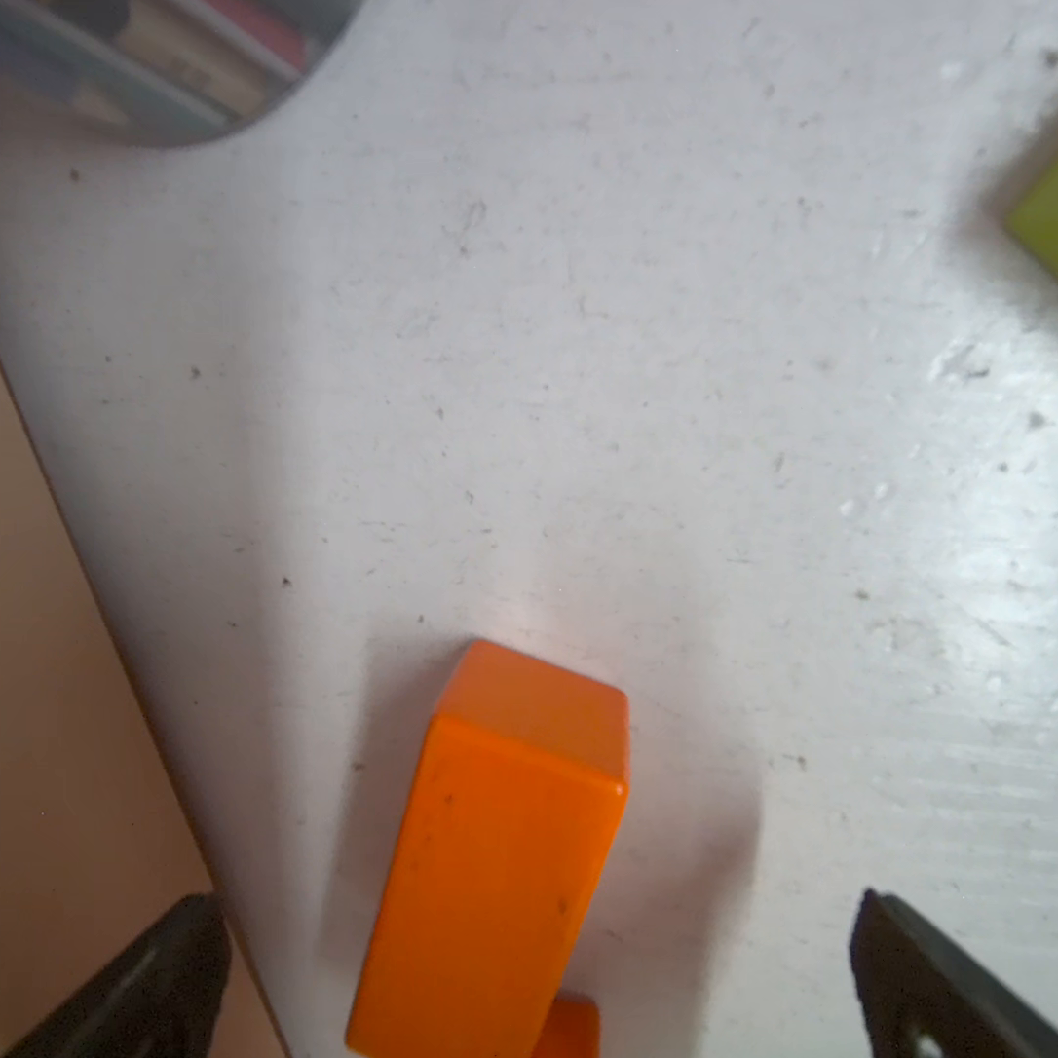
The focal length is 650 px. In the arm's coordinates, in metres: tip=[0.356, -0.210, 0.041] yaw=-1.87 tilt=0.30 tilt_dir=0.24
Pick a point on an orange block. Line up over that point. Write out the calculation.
Orange block: pixel (493, 869)
Spot straight below the gripper: (533, 931)
Offset right in the image ≈ -0.006 m
Offset up in the image ≈ 0.009 m
Image right, in the arm's axes = (cos(yaw), sin(yaw)) = (cos(-1.87), sin(-1.87)) = (-0.295, -0.956)
Image up, in the arm's axes = (-sin(yaw), cos(yaw)) = (0.956, -0.295)
Move = offset right × image right + offset up × image up = -0.006 × (-0.295, -0.956) + 0.009 × (0.956, -0.295) = (0.010, 0.003) m
New position = tip + move = (0.356, -0.210) + (0.010, 0.003) = (0.366, -0.207) m
Length of the move = √(0.010² + 0.003²) = 0.010 m
Lined up to begin with (within 0.02 m)? 0.010 < 0.02, so yes
